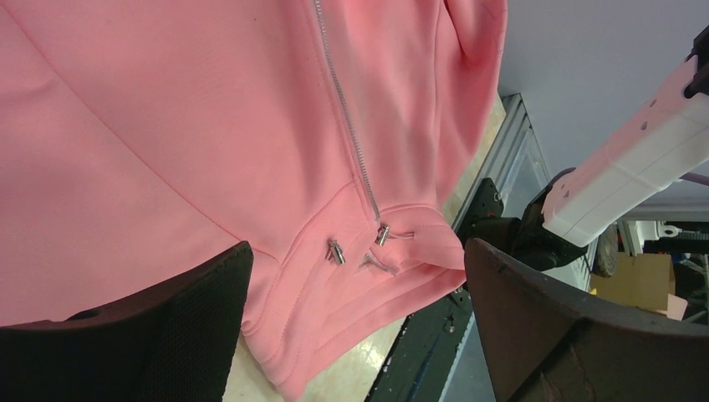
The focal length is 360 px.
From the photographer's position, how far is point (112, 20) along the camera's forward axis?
0.703ft

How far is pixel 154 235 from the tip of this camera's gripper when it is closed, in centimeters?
15.2

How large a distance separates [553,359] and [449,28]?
18.47 inches

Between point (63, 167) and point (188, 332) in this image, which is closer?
point (188, 332)

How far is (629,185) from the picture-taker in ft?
1.039

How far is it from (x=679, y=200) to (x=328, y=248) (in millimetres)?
680

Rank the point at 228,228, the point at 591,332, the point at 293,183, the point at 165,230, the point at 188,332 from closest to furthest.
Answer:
1. the point at 591,332
2. the point at 188,332
3. the point at 165,230
4. the point at 228,228
5. the point at 293,183

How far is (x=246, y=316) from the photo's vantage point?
0.257 m

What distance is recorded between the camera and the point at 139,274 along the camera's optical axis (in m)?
0.221

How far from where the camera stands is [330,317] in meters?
0.330

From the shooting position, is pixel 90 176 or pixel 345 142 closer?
pixel 90 176

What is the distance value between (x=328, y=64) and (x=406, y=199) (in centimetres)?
15.6

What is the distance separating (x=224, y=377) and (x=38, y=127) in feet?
0.565

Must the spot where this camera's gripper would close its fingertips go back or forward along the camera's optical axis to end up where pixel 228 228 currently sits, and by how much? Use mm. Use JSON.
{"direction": "forward", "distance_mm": 116}

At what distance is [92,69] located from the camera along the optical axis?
209mm

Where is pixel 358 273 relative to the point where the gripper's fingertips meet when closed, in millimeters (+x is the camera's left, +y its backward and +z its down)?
(2, -210, 52)

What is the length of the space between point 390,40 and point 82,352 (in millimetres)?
408

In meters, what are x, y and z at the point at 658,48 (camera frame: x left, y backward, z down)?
(-0.434, -0.521, -0.223)

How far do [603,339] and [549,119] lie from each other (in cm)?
71.0

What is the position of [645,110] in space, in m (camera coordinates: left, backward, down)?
(-0.230, -0.289, -0.073)

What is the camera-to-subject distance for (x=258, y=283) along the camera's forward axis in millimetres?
270

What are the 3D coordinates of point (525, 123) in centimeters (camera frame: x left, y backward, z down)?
(-31.4, -68.4, -14.7)

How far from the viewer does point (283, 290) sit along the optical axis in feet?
0.945

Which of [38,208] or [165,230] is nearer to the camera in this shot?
[38,208]

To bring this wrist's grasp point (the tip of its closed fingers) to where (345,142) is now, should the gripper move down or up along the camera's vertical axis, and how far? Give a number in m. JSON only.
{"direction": "up", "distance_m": 0.069}

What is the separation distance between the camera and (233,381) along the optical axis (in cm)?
27.4

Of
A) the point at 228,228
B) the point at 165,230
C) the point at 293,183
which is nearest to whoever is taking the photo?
the point at 165,230
